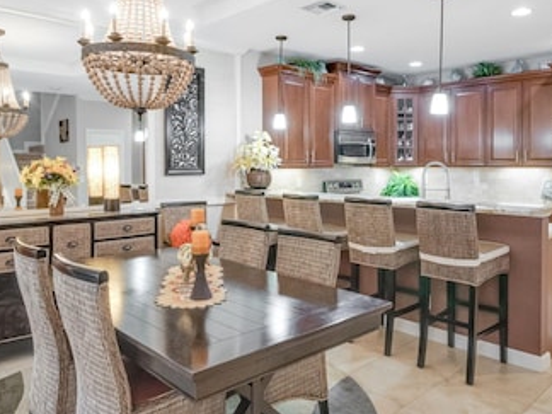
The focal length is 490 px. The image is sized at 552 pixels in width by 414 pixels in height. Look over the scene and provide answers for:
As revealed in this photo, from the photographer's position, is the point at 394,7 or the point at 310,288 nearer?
the point at 310,288

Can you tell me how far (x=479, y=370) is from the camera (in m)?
3.26

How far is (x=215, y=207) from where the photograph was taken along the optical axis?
5156mm

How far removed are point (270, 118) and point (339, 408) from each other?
3402 millimetres

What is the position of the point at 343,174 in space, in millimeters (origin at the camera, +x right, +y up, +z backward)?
(943, 468, -6615)

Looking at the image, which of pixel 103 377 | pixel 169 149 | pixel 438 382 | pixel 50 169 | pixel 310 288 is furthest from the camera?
pixel 169 149

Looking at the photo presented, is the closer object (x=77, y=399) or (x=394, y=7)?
(x=77, y=399)

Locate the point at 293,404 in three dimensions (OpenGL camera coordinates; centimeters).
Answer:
(11, -109, -286)

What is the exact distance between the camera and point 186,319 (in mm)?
2021

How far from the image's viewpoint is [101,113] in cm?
426

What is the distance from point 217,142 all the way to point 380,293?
243cm

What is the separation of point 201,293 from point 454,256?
1.68 m

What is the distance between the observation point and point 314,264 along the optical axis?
2.57 meters

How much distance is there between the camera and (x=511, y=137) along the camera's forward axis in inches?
221

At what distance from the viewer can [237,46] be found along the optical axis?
5.05m

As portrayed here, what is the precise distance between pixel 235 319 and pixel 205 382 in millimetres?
459

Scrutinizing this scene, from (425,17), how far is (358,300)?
296 cm

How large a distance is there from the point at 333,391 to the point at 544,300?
1513 mm

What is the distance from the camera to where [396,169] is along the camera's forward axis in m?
6.97

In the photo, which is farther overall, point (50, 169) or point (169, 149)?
point (169, 149)

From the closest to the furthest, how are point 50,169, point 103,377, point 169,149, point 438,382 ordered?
1. point 103,377
2. point 438,382
3. point 50,169
4. point 169,149

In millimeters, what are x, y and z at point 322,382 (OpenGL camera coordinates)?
(244, -860, -2518)

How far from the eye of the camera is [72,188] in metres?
4.15
